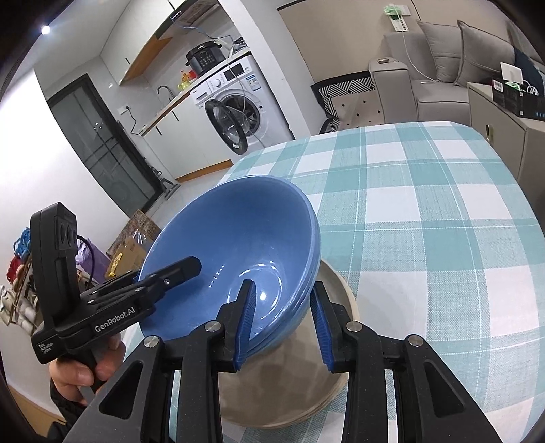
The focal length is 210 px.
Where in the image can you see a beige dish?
[347, 300]

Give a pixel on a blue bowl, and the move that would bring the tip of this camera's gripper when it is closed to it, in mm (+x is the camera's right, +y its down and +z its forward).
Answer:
(238,235), offset (-47, -37, 85)

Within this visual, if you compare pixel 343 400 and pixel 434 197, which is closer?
pixel 343 400

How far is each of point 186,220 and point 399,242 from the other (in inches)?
9.47

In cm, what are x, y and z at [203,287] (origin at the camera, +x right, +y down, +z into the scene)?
(-8.2, 5.3, 20.2)

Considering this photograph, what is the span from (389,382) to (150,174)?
108.31 inches

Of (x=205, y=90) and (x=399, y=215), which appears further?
(x=205, y=90)

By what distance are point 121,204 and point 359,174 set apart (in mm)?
2530

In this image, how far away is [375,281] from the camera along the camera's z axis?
202mm

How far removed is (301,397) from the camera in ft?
0.46

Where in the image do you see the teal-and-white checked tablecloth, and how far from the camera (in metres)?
(425, 221), 0.217 metres

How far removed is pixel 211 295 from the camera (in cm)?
20.1

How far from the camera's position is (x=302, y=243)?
0.508 ft

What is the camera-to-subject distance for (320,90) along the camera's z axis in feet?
4.60

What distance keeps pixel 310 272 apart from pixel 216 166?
2.12m

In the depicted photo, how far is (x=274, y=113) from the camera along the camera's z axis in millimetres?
1226

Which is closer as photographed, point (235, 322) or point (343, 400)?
point (235, 322)

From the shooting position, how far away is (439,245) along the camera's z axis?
0.19m

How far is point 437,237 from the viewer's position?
19.6 cm

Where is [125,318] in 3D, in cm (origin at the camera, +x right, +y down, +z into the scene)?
(-10.0, 5.3, 9.8)
